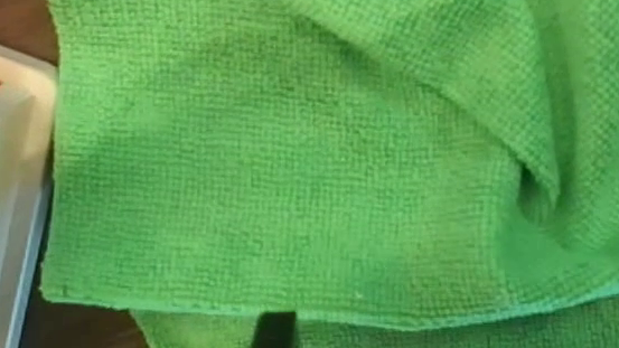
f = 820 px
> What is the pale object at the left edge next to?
The green cloth
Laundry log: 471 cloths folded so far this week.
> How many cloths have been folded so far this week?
471 cloths
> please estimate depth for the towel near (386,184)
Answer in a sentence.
It's 25.4cm away.
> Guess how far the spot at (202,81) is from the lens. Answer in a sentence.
The depth is 25.8cm.
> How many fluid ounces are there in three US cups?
Three US cups equal 24 US fluid ounces.
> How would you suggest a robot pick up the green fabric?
Pinch one of its raised folds gently and lift slowly so the fabric doesn't slip out.
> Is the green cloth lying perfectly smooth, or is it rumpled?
It is rumpled, with raised folds on the right side.
